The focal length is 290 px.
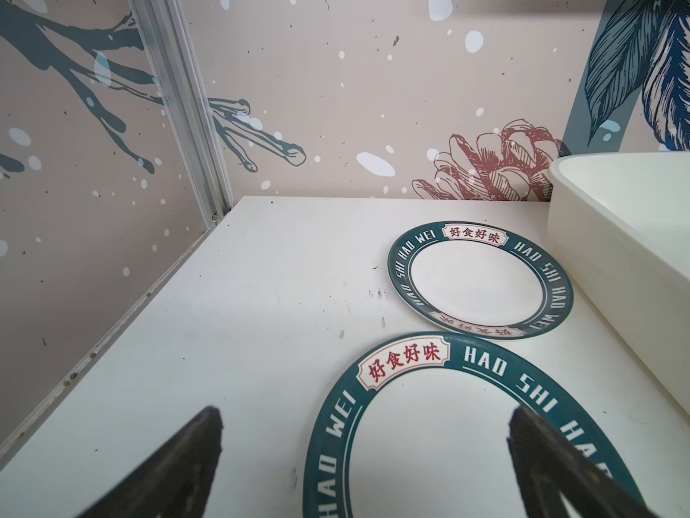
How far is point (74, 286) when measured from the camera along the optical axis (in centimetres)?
31.0

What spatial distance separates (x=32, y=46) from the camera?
0.268 meters

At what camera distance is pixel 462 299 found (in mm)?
278

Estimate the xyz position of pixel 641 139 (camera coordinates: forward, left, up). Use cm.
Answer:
(39.5, -43.6, 16.4)

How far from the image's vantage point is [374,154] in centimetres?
45.5

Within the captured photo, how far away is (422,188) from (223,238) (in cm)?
31.1

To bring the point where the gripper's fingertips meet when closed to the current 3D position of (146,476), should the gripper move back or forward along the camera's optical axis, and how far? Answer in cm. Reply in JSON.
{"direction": "back", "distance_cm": 2.5}

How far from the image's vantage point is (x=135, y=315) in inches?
14.45

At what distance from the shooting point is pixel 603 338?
0.782 feet

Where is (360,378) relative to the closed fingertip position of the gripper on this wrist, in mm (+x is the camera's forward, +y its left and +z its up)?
(119, -6, -33)

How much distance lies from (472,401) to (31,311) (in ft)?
1.231

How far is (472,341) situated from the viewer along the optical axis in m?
0.227

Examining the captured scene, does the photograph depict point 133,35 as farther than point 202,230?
No

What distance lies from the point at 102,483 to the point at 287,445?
109mm

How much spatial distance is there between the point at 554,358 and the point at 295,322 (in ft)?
0.733

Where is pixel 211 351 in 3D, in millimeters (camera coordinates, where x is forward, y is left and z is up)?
(258, 113, -73)

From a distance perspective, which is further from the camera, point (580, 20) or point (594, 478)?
point (580, 20)

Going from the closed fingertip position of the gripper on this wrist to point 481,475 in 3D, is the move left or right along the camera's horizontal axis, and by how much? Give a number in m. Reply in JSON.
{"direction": "right", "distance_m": 0.076}

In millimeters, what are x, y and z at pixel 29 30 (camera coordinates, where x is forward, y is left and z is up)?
(265, 271, 184)

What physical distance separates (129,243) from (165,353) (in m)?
0.178

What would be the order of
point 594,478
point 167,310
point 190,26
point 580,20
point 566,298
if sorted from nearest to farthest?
point 594,478 → point 566,298 → point 167,310 → point 580,20 → point 190,26

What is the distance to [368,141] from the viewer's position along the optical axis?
44.7cm

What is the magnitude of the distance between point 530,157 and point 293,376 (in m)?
0.445

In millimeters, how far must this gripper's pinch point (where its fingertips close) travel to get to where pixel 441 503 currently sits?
115

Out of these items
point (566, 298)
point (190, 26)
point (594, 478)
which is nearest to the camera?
point (594, 478)

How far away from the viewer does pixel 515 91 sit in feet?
1.273

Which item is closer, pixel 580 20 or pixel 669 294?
pixel 669 294
